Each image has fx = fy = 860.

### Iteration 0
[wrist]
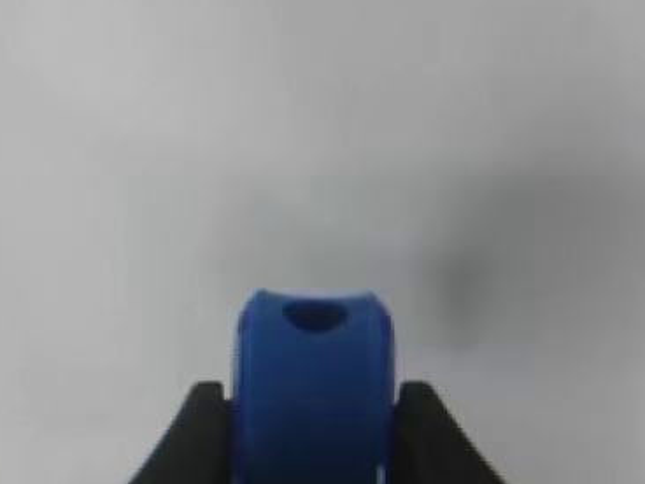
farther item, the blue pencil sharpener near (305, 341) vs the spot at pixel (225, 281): The spot at pixel (225, 281)
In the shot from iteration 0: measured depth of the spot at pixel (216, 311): 6.2 inches

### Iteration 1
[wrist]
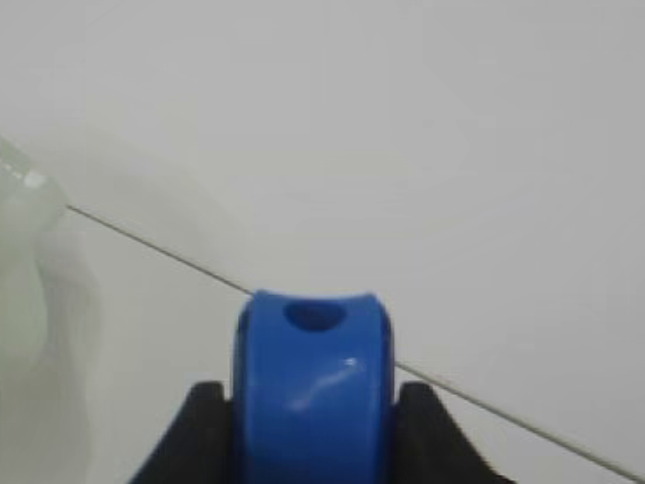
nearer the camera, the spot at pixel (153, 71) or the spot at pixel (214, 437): The spot at pixel (214, 437)
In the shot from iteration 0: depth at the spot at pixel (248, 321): 4.3 inches
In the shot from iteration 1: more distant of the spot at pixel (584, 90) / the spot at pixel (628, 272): The spot at pixel (584, 90)

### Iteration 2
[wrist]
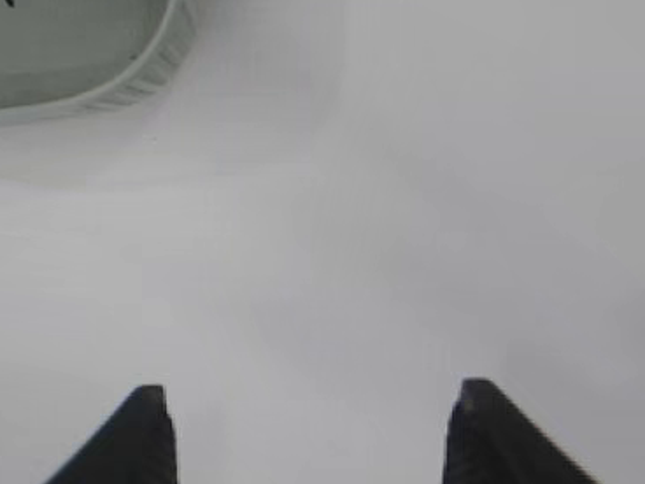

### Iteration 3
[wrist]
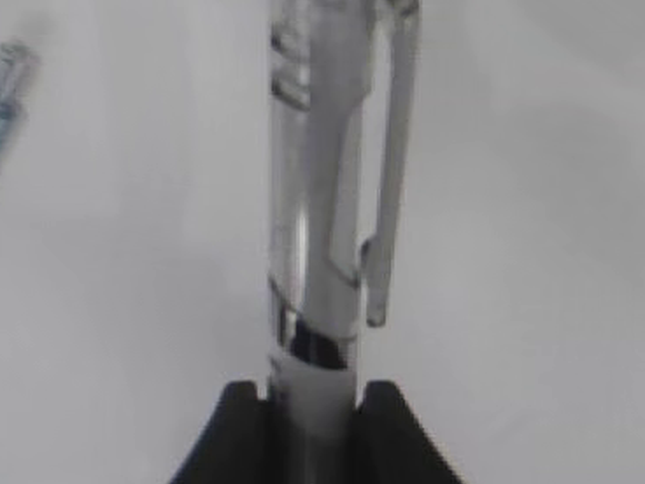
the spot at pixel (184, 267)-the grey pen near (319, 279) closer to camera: The grey pen near (319, 279)

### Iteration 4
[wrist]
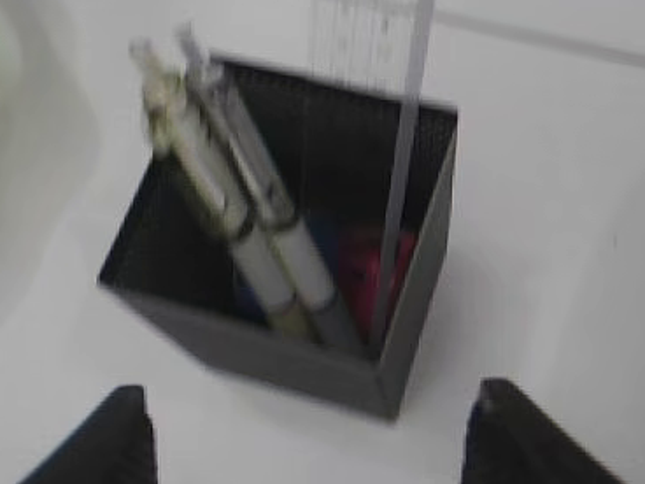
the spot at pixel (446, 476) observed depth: 11.3 inches
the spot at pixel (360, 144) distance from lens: 9.6 inches
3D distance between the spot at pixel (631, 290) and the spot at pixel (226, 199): 6.1 inches
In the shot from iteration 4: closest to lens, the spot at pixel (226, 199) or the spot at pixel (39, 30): The spot at pixel (226, 199)
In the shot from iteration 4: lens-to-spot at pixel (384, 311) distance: 10.0 inches
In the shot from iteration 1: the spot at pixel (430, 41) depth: 19.5 inches
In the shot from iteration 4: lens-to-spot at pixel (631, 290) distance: 11.8 inches
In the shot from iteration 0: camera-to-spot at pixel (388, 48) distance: 5.3 inches
